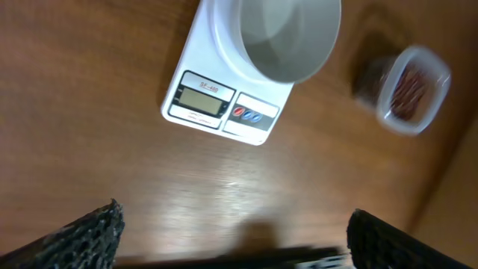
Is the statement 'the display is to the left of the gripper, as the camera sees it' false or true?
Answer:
True
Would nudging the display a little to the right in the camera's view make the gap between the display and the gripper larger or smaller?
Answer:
Smaller
